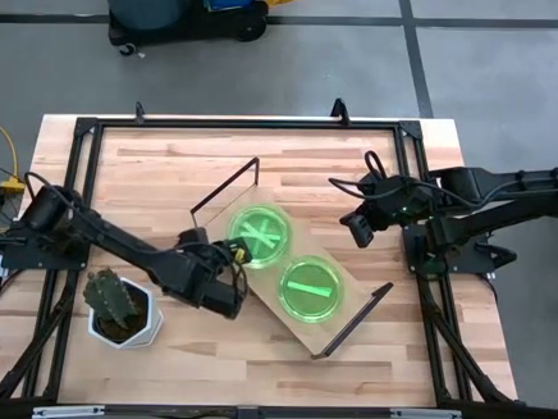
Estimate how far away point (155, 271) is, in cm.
68.7
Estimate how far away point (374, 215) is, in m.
0.79
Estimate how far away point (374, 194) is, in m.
0.75
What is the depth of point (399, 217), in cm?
75.5
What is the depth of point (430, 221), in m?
0.92
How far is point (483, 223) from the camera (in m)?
0.85
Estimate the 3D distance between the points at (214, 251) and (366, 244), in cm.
30.0
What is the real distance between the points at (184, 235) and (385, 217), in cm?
39.7
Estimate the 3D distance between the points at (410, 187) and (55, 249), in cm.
73.2
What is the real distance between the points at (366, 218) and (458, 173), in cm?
17.2
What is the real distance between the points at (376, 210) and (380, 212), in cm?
0.8
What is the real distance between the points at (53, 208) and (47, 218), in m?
0.02
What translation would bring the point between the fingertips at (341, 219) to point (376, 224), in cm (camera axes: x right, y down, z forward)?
5.2, 0.4, -7.4
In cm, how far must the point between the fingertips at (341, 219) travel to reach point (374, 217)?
9.8
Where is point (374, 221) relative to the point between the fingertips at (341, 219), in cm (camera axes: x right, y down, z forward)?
4.2, -0.4, -9.0
